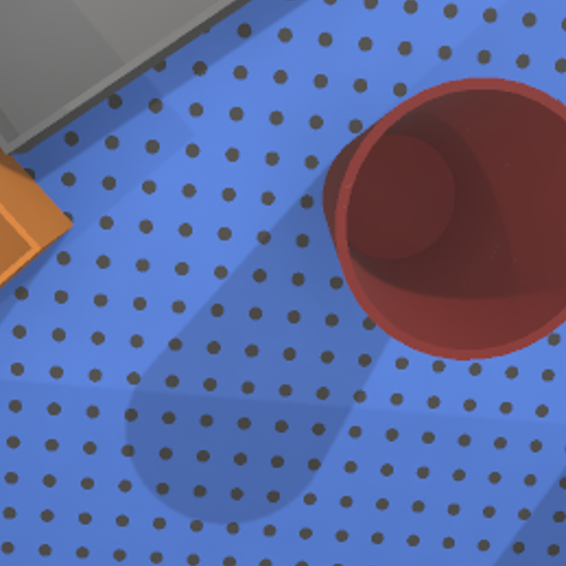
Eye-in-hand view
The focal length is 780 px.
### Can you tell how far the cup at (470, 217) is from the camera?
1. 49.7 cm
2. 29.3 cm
2

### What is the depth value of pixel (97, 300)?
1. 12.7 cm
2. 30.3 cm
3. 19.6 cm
2

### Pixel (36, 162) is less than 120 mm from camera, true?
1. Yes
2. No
2

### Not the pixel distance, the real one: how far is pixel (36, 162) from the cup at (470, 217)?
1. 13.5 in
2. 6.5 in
2

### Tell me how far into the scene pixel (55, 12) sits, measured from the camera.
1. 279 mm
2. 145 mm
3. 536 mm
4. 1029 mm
1

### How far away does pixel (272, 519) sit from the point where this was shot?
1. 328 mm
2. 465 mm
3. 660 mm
1

